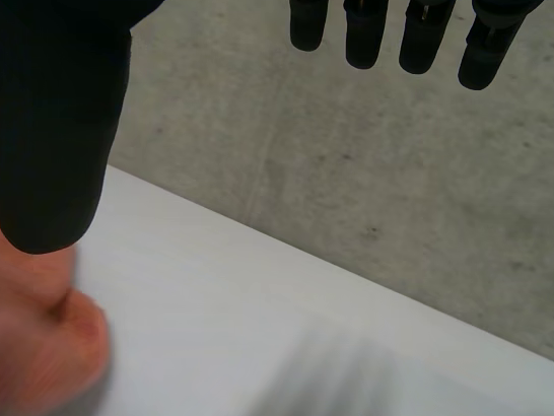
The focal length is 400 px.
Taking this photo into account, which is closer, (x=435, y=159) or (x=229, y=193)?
(x=435, y=159)

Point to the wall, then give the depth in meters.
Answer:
(375,152), 0.593 meters

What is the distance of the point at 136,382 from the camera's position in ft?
0.981

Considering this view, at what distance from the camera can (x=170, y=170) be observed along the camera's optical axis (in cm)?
74.5

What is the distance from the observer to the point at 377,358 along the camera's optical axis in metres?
0.418

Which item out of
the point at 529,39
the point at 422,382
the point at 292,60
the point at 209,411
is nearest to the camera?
the point at 209,411

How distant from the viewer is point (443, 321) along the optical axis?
0.559m

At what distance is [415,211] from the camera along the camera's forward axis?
0.583m

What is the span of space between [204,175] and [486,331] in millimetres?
516

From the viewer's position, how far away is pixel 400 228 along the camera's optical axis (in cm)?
59.6

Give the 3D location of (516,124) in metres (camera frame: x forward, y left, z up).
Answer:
(0.514, -0.316, 0.110)

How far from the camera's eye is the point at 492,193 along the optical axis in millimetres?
538

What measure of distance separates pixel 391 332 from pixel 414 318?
7.6cm

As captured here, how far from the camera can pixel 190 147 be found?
0.719 m

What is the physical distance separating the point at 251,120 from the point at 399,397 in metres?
0.465

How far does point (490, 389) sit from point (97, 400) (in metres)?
0.390

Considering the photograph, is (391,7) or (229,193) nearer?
(391,7)

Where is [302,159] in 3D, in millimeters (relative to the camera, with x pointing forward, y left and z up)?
(639, -42, 77)
